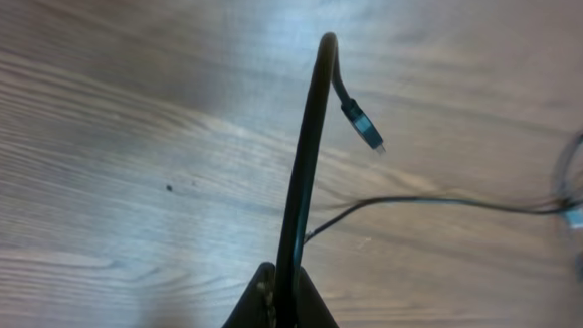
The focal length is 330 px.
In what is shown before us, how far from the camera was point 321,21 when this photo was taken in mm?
254

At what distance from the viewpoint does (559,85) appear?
12.83 inches

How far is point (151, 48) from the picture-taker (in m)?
0.237

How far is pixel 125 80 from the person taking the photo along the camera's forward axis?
0.242 metres

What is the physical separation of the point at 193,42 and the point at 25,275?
258 mm

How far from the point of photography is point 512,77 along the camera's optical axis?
311 millimetres

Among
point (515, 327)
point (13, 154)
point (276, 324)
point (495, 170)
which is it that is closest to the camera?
point (276, 324)

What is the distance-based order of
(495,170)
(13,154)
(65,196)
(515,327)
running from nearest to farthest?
(13,154), (65,196), (495,170), (515,327)

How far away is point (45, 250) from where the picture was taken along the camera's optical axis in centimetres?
28.2

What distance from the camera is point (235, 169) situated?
290 millimetres

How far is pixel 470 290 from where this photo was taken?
16.90 inches

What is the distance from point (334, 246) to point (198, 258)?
0.140 meters

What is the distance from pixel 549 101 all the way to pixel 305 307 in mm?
381

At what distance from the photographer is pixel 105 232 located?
0.944 feet

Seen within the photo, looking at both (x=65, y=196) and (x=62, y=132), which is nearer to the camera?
(x=62, y=132)

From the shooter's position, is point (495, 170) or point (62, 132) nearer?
point (62, 132)

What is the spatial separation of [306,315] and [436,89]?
28.7 centimetres

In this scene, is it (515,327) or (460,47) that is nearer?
(460,47)

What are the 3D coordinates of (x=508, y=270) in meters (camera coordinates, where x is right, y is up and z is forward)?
(0.284, -0.139, 0.429)

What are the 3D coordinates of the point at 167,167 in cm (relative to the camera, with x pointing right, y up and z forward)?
(-10.6, -0.3, 27.6)

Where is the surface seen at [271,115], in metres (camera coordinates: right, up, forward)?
(-0.017, 0.041, 0.277)

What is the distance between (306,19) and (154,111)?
0.138 m

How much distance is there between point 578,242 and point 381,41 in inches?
15.94
